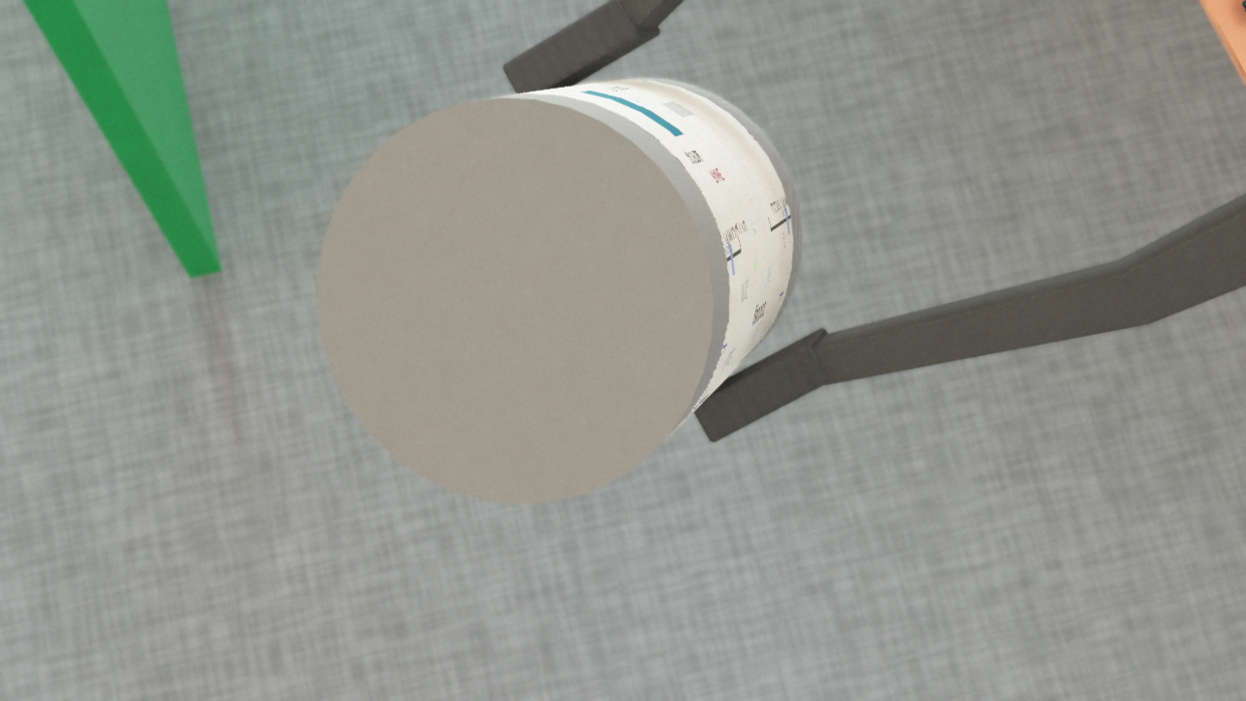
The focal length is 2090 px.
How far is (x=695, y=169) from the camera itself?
1.067 ft

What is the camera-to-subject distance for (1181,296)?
351mm

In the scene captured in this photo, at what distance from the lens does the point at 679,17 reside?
1328 mm

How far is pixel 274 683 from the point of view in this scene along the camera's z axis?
1.203 m

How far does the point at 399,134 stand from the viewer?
0.313 metres

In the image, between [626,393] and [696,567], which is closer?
[626,393]

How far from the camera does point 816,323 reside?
126.7cm

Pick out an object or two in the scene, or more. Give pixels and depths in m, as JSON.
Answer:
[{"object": "bottle", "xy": [554, 280], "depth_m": 0.311}]

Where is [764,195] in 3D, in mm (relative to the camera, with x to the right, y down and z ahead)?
(25, -27, 367)

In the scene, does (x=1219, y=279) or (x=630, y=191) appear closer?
(x=630, y=191)

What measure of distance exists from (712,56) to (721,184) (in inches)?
39.25

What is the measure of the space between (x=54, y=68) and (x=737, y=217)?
106.2 cm

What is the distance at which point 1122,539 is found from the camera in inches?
48.34

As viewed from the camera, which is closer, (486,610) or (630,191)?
(630,191)

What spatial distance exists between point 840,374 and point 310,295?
93.4 cm

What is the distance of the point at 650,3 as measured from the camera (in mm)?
364

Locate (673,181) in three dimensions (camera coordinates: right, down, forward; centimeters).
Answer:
(0.7, -2.5, 30.7)

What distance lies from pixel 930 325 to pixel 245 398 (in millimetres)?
934
